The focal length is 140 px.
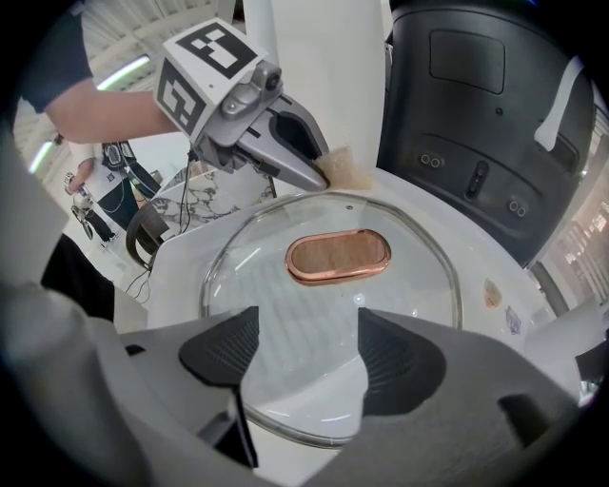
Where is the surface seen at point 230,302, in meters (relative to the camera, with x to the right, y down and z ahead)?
(-0.099, 0.082, 0.161)

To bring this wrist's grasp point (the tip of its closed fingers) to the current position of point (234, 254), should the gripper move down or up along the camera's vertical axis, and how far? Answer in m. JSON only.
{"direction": "up", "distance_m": 0.031}

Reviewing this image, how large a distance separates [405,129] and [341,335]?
0.461 metres

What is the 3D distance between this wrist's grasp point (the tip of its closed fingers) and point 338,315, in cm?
7.9

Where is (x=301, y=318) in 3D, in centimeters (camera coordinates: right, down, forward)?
(-0.8, 9.5, 15.8)

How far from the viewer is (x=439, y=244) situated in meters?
0.158

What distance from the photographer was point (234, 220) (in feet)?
0.712

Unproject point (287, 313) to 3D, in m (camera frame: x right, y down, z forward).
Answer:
(-0.025, 0.091, 0.162)

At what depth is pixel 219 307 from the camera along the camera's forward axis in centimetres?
15.3

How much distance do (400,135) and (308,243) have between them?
415mm

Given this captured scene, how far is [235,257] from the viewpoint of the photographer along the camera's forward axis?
0.193m

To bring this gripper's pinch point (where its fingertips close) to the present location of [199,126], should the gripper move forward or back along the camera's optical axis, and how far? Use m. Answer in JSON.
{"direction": "back", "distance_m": 0.028}

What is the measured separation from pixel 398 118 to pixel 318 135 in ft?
1.049

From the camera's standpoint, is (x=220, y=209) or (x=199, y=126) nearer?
(x=199, y=126)

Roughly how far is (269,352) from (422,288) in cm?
19.7

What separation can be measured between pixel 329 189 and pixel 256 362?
0.695 feet

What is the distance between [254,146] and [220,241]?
0.493 ft

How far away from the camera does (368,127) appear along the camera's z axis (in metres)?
0.264

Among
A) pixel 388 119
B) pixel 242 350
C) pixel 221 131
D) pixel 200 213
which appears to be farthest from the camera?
pixel 200 213

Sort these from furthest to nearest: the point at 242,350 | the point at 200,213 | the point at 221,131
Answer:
the point at 200,213 > the point at 221,131 > the point at 242,350

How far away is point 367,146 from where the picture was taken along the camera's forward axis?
295 millimetres

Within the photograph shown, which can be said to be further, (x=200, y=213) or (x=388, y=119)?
(x=200, y=213)

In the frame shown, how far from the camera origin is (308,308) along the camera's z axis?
16.6cm

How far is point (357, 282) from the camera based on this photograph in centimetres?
18.2

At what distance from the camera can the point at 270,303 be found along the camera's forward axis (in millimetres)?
168

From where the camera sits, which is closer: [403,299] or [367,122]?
[403,299]

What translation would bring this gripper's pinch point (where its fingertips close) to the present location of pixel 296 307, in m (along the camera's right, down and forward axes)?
(-0.008, 0.032, 0.061)
